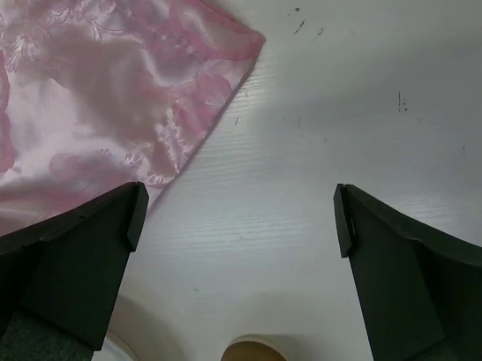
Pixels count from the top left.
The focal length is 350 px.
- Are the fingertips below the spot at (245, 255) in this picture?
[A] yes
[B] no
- B
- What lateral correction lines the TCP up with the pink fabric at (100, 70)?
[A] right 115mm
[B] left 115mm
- B
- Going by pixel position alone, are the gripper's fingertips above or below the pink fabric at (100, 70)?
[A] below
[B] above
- A
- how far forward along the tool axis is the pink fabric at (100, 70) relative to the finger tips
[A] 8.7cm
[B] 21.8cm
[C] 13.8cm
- C
